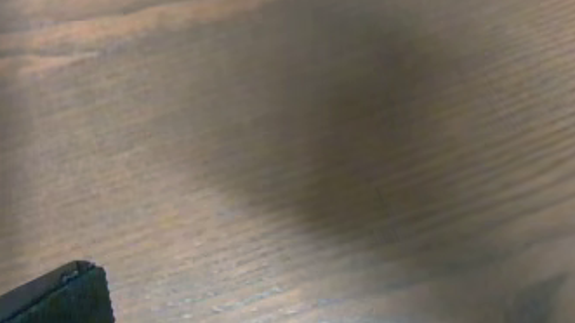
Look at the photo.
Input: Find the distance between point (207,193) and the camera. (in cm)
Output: 28.4
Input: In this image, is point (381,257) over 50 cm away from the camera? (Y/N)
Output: N
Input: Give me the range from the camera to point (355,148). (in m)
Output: 0.282
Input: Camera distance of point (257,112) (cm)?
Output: 29.3
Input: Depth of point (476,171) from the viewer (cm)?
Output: 27.1
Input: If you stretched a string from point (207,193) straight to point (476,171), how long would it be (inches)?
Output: 5.2
